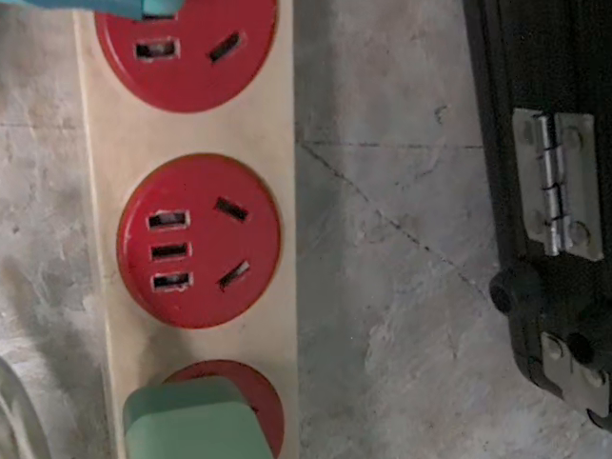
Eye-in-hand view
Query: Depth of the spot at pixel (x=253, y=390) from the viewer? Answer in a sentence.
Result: From the lens, the spot at pixel (x=253, y=390) is about 153 mm away.
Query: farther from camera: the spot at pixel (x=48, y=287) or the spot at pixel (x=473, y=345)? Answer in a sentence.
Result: Between the spot at pixel (x=48, y=287) and the spot at pixel (x=473, y=345), the greater distance from the camera belongs to the spot at pixel (x=473, y=345).
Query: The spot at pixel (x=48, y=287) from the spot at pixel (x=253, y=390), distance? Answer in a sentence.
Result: The spot at pixel (x=48, y=287) and the spot at pixel (x=253, y=390) are 58 mm apart.
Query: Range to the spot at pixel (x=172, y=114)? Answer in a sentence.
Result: Looking through the camera, the spot at pixel (x=172, y=114) is about 133 mm away.
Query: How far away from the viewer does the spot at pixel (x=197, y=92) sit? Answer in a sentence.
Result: Seen from the camera, the spot at pixel (x=197, y=92) lies at a depth of 132 mm.
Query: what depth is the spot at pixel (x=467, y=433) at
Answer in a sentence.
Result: From the viewpoint of this photo, the spot at pixel (x=467, y=433) is 224 mm away.
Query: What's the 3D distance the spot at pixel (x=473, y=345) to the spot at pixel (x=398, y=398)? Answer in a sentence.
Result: From the spot at pixel (x=473, y=345) to the spot at pixel (x=398, y=398) it is 28 mm.
